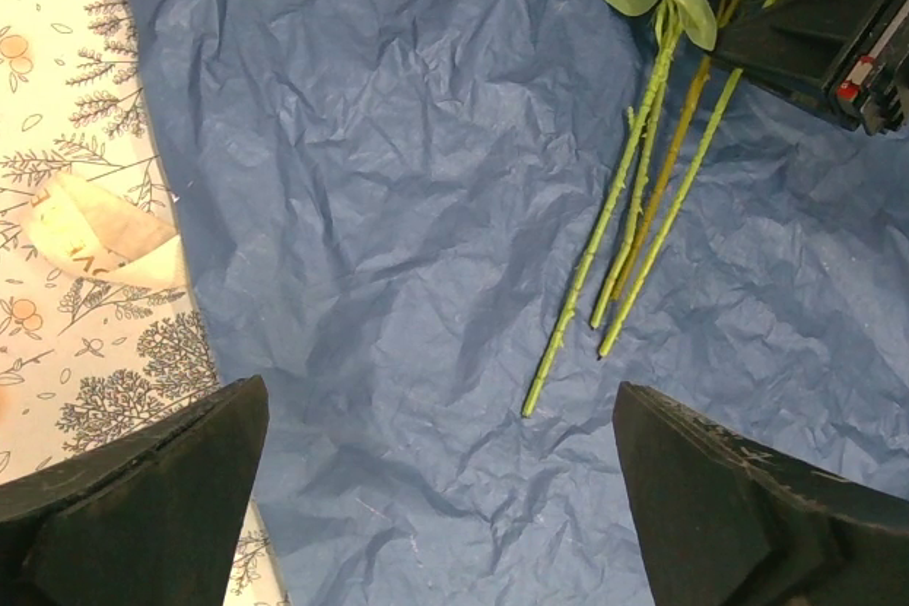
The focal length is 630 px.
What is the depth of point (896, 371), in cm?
40.2
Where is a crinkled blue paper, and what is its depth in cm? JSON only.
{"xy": [388, 98], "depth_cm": 33.9}
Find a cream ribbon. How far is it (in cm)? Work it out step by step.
Position in the image: (99, 240)
Endpoints: (90, 277), (127, 202)
Span in the image = sqrt((127 - 90)^2 + (277 - 202)^2) = 84 px
Actual span ≈ 4.2 cm
Depth = focal length * actual span / span in the image = 630 * 4.2 / 84 = 31.5 cm
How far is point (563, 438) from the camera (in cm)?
35.0
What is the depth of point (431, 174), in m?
0.344
